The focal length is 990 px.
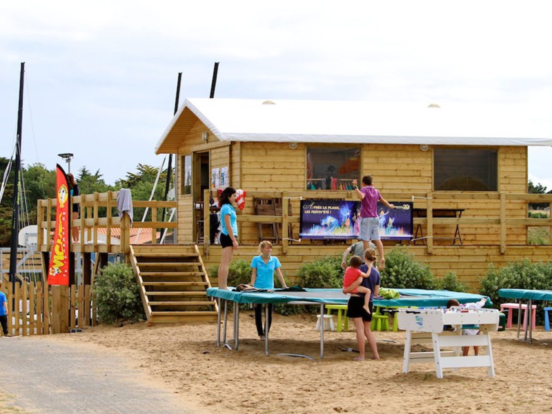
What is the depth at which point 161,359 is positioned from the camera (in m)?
13.6

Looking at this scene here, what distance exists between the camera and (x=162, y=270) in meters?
19.3

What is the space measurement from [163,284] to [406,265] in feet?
15.2

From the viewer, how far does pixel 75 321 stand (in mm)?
19891

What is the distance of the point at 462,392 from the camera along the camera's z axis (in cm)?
997

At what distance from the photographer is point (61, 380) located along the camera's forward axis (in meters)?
11.5

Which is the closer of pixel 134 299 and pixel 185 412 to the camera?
pixel 185 412

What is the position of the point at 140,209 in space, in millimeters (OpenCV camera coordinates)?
(-9352, 167, 68375)

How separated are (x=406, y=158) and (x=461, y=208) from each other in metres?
1.69

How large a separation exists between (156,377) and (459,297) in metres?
4.57

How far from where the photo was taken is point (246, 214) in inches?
844

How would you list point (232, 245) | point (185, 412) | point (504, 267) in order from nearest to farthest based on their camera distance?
point (185, 412)
point (232, 245)
point (504, 267)

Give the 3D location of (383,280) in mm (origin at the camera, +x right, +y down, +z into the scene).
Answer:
(2037, 1386, 18703)

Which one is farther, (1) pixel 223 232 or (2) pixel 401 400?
(1) pixel 223 232

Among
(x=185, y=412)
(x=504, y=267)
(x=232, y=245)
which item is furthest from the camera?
(x=504, y=267)

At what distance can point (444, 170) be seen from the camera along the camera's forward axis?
22.5 meters

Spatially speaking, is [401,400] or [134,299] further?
[134,299]

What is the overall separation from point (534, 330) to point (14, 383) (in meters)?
10.2

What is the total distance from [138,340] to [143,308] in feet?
8.01

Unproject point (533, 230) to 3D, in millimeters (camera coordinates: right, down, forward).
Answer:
(14307, 1322, 55031)

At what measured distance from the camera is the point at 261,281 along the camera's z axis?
1499cm

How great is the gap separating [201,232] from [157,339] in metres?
6.92

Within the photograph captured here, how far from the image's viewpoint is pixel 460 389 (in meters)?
10.2
